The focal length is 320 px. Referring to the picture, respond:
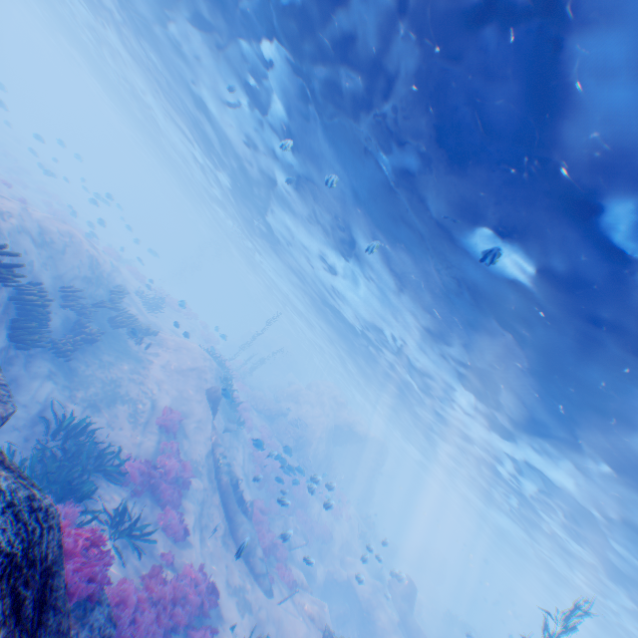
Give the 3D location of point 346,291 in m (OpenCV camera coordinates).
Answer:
(1.82, -1.82, 21.19)

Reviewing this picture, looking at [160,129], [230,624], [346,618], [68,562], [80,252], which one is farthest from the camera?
[160,129]

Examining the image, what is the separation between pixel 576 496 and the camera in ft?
49.6

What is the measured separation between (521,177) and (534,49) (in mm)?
2260

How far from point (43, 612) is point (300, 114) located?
13.3 m

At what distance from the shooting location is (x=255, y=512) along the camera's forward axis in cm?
1642

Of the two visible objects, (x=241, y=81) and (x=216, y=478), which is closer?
(x=241, y=81)

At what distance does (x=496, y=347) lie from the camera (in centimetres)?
1182

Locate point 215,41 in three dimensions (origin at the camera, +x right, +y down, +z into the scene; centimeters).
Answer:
(-409, -1099, 1263)

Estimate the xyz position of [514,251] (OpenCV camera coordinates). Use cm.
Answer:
(504, -173, 821)

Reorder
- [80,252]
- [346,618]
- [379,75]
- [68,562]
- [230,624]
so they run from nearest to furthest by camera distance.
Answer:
[68,562]
[379,75]
[230,624]
[80,252]
[346,618]

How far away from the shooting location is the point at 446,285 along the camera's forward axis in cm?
1167

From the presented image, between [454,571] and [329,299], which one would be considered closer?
[329,299]

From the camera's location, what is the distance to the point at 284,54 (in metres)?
9.97

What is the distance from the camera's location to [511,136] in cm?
635

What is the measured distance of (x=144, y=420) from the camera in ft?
44.6

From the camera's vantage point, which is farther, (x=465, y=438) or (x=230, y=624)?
(x=465, y=438)

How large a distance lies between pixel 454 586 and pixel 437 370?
56.1 m

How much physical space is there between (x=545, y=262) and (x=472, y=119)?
3.77 m

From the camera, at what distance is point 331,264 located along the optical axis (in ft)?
65.2

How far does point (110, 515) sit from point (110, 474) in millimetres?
1301

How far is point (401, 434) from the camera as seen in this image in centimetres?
4588

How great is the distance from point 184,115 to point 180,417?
68.0ft
